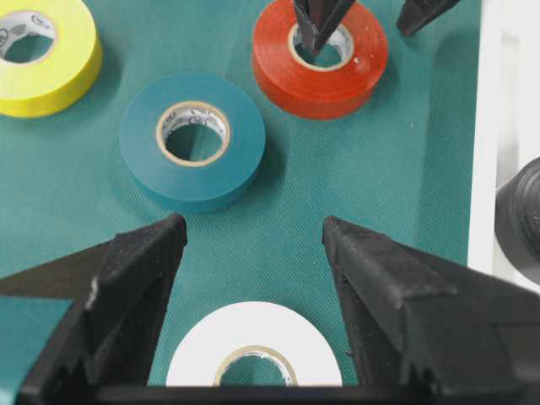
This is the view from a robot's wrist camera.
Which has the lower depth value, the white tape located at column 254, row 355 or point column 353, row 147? The white tape located at column 254, row 355.
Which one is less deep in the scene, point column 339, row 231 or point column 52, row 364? Point column 52, row 364.
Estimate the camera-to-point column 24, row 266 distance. 26 centimetres.
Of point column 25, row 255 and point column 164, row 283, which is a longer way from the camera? Point column 25, row 255.
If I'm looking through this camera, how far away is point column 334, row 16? 25 centimetres.
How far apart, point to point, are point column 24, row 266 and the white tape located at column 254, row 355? 12 centimetres.
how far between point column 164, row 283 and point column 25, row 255 15 centimetres.
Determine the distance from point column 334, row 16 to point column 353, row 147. 7 centimetres.
